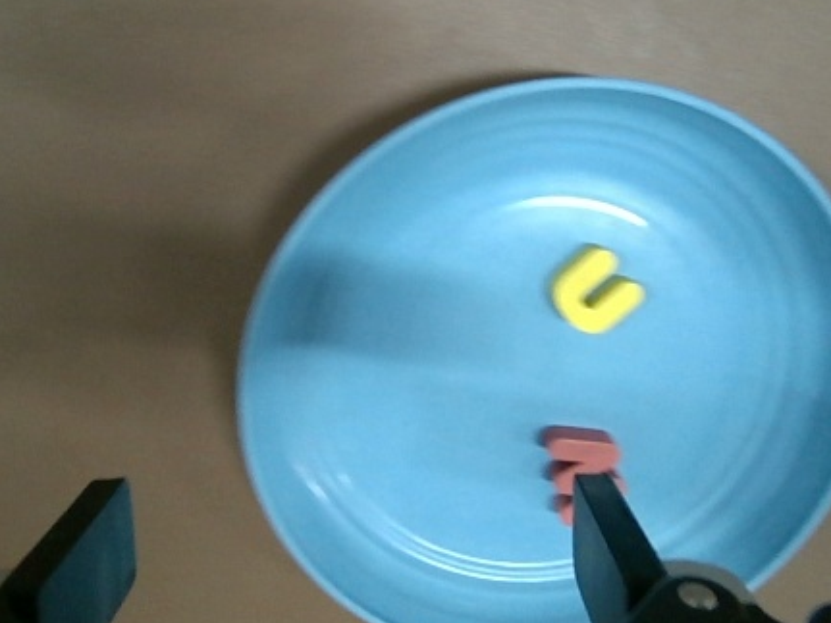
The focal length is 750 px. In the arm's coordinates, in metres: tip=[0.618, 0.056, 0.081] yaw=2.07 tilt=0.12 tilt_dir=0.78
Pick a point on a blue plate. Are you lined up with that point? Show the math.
Blue plate: pixel (409, 353)
Where the gripper would land: (358, 343)
Error right in the picture ~ 0.016 m
Error up in the picture ~ -0.006 m
Picture right, in the arm's axes = (cos(yaw), sin(yaw)) = (cos(2.07), sin(2.07)) = (-0.479, 0.878)
Picture up, in the arm's axes = (-sin(yaw), cos(yaw)) = (-0.878, -0.479)
Move = error right * picture right + error up * picture up = 0.016 * (-0.479, 0.878) + (-0.006) * (-0.878, -0.479) = (-0.002, 0.017) m
Goal = tip + move = (0.618, 0.056) + (-0.002, 0.017) = (0.616, 0.073) m
Length of the move = sqrt((-0.002)**2 + 0.017**2) = 0.017 m
Lined up (within 0.02 m)? 0.017 < 0.02, so yes
